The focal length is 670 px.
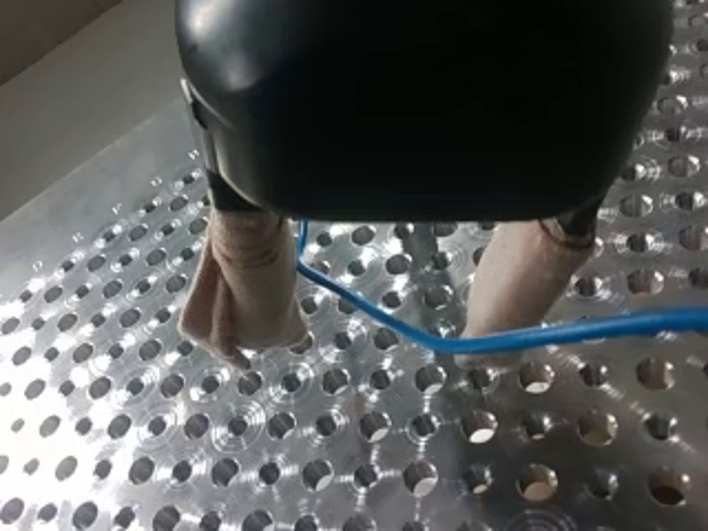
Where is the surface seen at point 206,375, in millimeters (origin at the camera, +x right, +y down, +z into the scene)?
(-47, 35, 213)

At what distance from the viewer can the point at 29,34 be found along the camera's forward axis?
7.257 feet

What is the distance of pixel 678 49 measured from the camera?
9.33 inches

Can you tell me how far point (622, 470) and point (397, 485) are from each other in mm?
54

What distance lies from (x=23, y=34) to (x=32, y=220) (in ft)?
7.335

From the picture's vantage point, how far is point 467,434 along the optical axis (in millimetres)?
171

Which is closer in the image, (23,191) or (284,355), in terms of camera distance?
(284,355)

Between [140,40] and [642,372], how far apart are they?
2.133 metres

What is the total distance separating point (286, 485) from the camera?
179 millimetres

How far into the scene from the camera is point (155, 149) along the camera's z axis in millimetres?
308

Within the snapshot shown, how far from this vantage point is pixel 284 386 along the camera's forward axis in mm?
200

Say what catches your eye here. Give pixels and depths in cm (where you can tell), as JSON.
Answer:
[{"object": "perforated table", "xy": [206, 465], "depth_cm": 19.1}, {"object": "blue cable", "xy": [582, 330]}]

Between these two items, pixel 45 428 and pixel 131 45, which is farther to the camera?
pixel 131 45

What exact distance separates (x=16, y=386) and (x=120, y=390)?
0.154ft

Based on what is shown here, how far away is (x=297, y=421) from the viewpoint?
0.626 ft

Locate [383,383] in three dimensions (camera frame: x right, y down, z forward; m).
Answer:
(0.008, 0.034, 0.189)

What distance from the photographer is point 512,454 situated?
6.45 inches

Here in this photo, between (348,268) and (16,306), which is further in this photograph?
(16,306)
